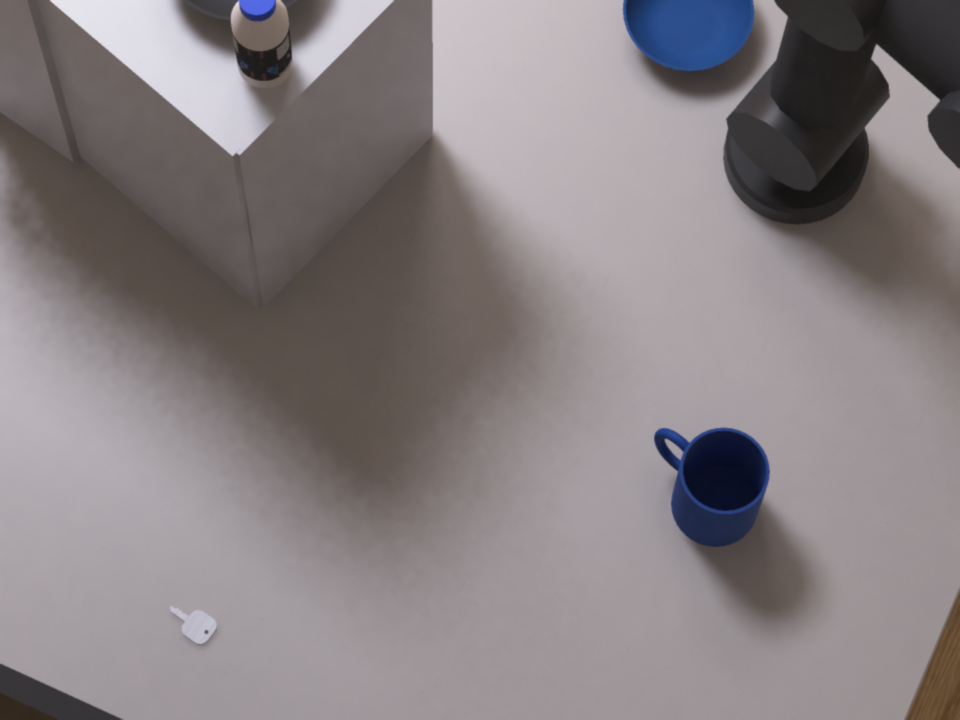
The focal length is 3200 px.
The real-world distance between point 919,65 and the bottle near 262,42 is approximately 0.5 m.
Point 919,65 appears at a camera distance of 2.7 m.
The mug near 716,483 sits 3.0 m from the camera.
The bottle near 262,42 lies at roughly 2.6 m from the camera.
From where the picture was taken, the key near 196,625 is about 2.9 m away.
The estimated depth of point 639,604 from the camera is 3.0 m.
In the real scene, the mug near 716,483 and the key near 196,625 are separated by 0.5 m, point to point.
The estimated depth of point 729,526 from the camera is 2.9 m.
